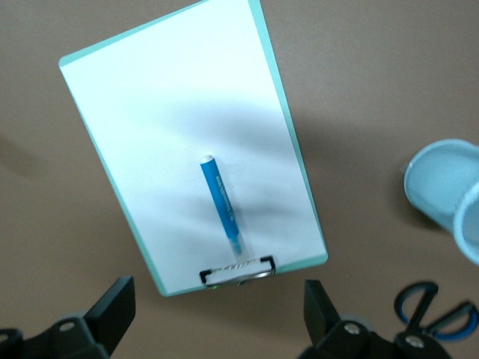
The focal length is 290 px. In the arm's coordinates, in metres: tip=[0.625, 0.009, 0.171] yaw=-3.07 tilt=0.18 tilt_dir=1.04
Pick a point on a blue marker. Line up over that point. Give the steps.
Blue marker: pixel (208, 164)
Going straight down, the gripper lands at: (245, 193)
Offset right in the picture ≈ -0.039 m
Offset up in the picture ≈ 0.036 m
Picture right, in the arm's axes = (cos(yaw), sin(yaw)) = (cos(-3.07), sin(-3.07)) = (-0.997, -0.072)
Picture up, in the arm's axes = (-sin(yaw), cos(yaw)) = (0.072, -0.997)
Move = offset right × picture right + offset up × picture up = -0.039 × (-0.997, -0.072) + 0.036 × (0.072, -0.997) = (0.041, -0.033) m
New position = tip + move = (0.625, 0.009) + (0.041, -0.033) = (0.666, -0.024) m
Distance to move = √(0.041² + (-0.033)²) = 0.053 m
Lined up already (within 0.02 m)? 0.053 ≥ 0.02, so no
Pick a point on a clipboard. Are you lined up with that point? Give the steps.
Clipboard: pixel (183, 87)
Going straight down, the gripper lands at: (245, 193)
Offset right in the picture ≈ -0.064 m
Offset up in the picture ≈ 0.116 m
Picture right, in the arm's axes = (cos(yaw), sin(yaw)) = (cos(-3.07), sin(-3.07)) = (-0.997, -0.072)
Picture up, in the arm's axes = (-sin(yaw), cos(yaw)) = (0.072, -0.997)
Move = offset right × picture right + offset up × picture up = -0.064 × (-0.997, -0.072) + 0.116 × (0.072, -0.997) = (0.072, -0.111) m
New position = tip + move = (0.625, 0.009) + (0.072, -0.111) = (0.697, -0.102) m
Distance to move = √(0.072² + (-0.111)²) = 0.132 m
Lined up (within 0.02 m)? 0.132 ≥ 0.02, so no
